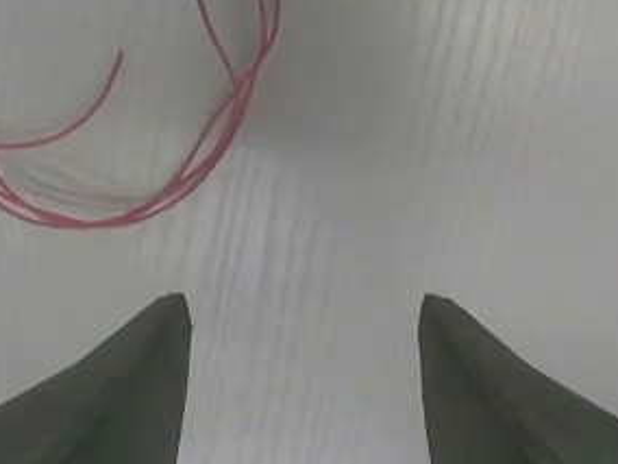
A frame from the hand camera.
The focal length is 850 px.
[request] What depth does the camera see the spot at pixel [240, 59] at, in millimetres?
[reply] 206mm
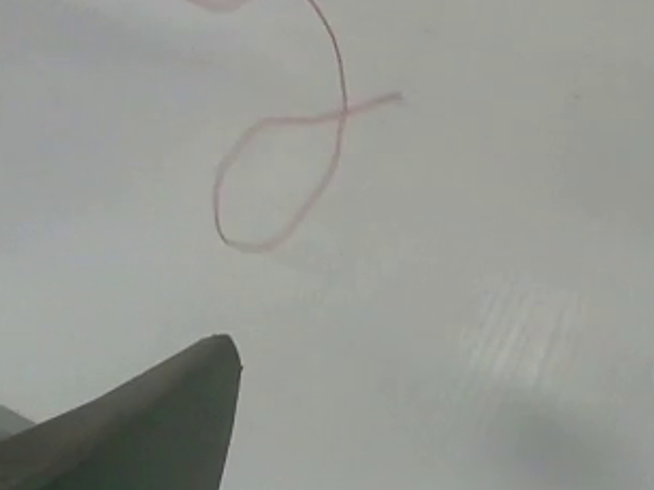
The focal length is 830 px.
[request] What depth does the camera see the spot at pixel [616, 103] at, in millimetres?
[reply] 394mm
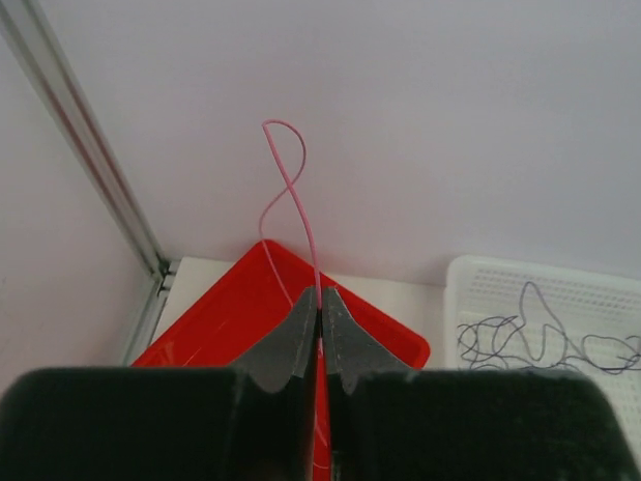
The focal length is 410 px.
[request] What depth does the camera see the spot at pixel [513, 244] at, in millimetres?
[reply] 552mm
